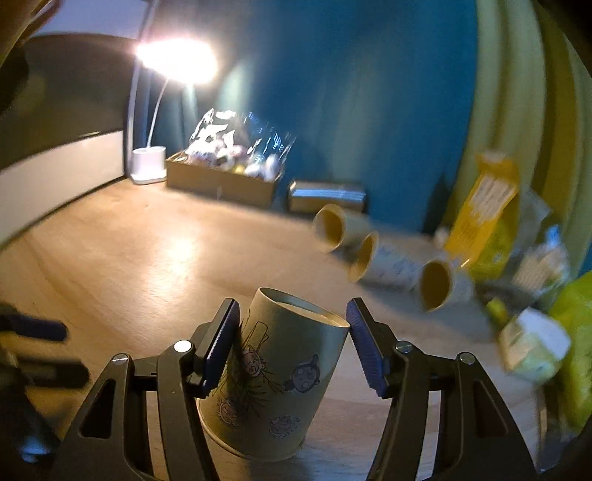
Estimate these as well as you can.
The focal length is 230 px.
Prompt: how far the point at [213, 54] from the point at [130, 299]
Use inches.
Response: About 21.3in.

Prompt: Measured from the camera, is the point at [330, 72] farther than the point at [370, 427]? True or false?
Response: True.

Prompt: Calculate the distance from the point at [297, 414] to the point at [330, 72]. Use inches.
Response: About 22.5in.

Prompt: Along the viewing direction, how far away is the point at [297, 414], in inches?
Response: About 3.5in.

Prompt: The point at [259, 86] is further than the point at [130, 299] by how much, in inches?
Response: About 9.3in.

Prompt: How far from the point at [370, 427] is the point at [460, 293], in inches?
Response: About 9.2in.

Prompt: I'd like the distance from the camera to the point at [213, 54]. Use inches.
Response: About 15.0in.

